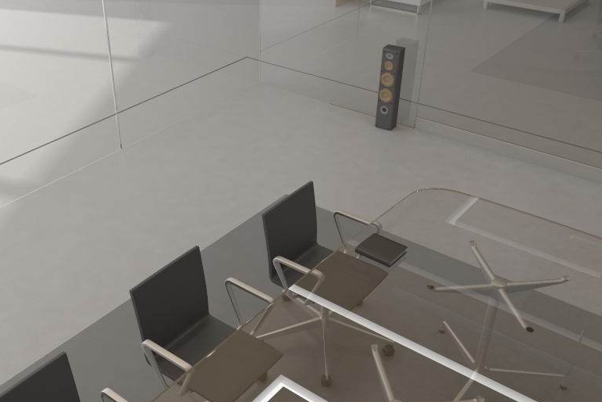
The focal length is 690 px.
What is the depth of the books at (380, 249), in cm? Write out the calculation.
Edge pixels: (362, 241), (400, 258)
Physical size ≈ 19.1 cm
Size in the image = sqrt((400 - 362)^2 + (258 - 241)^2) = 42 px
Distance from the camera = focal length * physical size / size in the image = 690 * 19.1 / 42 = 313.8 cm
